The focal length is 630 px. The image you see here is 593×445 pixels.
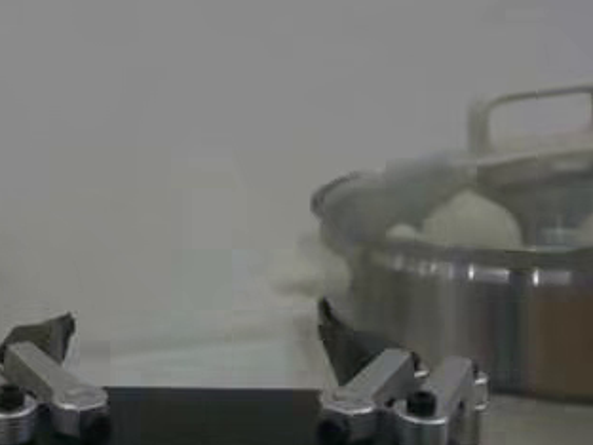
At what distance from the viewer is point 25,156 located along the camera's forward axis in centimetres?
69.4

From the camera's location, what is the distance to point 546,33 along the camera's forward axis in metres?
0.741

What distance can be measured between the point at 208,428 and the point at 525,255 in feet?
0.641

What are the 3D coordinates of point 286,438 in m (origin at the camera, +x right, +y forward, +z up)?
(-0.003, 0.157, -0.052)

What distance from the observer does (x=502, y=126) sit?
765 mm

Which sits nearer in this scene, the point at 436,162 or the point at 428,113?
the point at 436,162

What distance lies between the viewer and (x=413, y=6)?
28.45 inches

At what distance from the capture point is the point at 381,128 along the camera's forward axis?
0.747m

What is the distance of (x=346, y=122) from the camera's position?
740 mm

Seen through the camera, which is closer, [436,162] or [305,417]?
[305,417]

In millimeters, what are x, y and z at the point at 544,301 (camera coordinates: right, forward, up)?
(107, 308, -34)

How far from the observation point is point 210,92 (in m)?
0.712

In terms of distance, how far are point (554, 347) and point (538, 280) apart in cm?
3.2

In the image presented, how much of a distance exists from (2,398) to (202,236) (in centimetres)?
59.6

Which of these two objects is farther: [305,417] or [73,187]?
[73,187]

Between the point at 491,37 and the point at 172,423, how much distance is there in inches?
26.79

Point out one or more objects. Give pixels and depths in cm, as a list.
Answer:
- covered steamer [571, 309]: 30.5 cm

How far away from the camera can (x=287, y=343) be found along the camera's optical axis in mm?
742
